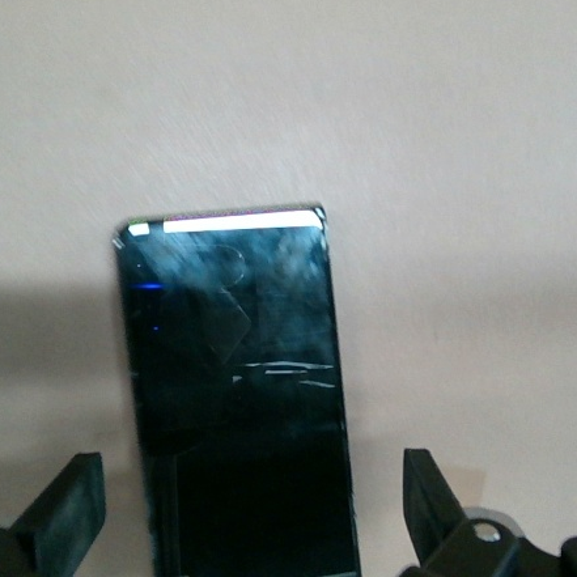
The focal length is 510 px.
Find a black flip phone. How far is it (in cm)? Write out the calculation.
Position in the image: (229, 321)
Endpoints: (136, 409), (342, 388)
Apparent span = √((342 − 136)² + (409 − 388)²) = 207 px
True span ≈ 7.4 cm
Distance from the camera = focal length × true span ÷ apparent span = 510 × 7.4 ÷ 207 = 18.2 cm
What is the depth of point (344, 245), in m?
0.193
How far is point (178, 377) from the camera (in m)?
0.175
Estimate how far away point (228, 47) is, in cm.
17.9
